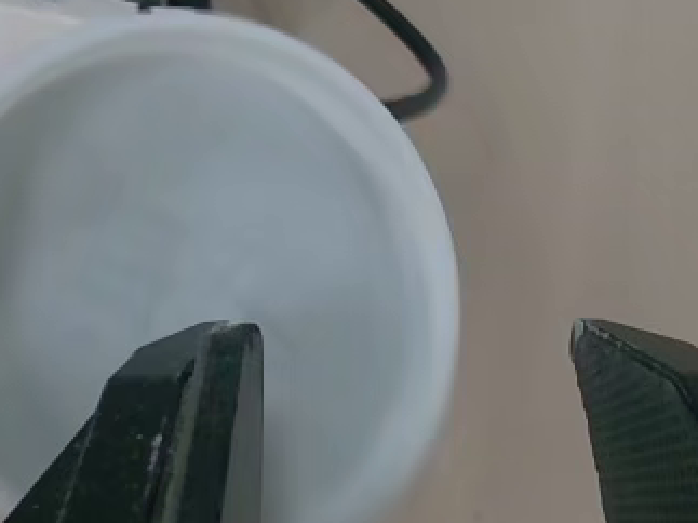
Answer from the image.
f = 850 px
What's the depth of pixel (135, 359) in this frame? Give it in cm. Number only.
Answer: 7.8
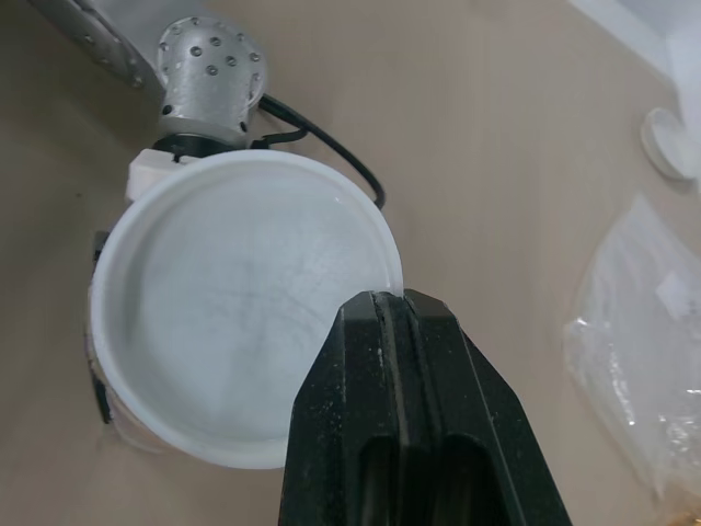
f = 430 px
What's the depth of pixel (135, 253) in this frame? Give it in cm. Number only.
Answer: 9.3
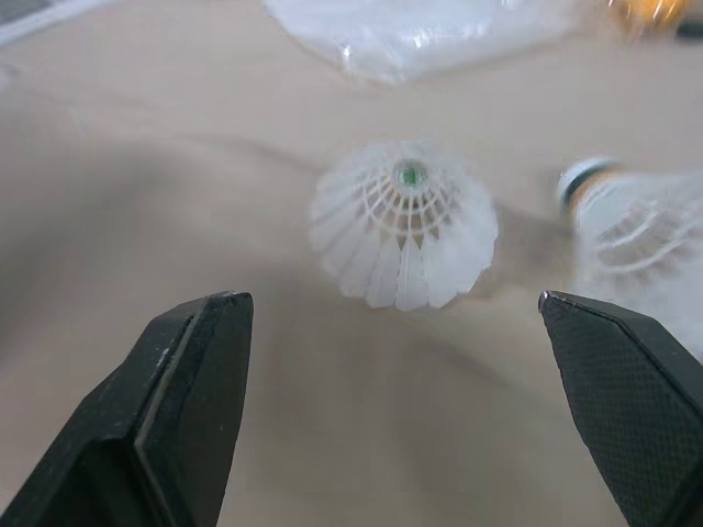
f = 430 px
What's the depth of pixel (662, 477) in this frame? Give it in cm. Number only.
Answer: 6.2
